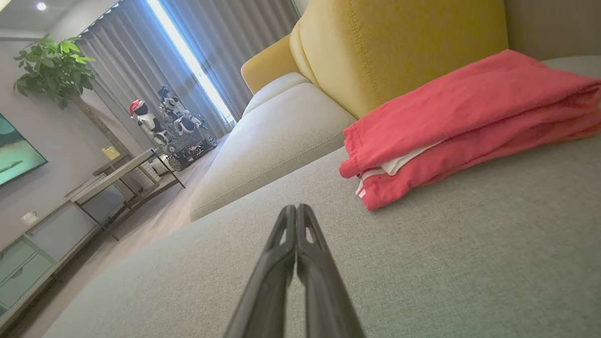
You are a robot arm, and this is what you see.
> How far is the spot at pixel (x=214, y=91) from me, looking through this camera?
3.63 m.
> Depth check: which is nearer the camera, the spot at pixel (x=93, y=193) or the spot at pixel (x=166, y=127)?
The spot at pixel (x=93, y=193).
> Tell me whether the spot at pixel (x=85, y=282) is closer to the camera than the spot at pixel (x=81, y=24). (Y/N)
Y.
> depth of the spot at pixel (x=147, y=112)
3.44 m.
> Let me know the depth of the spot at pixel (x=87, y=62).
2.91 m.
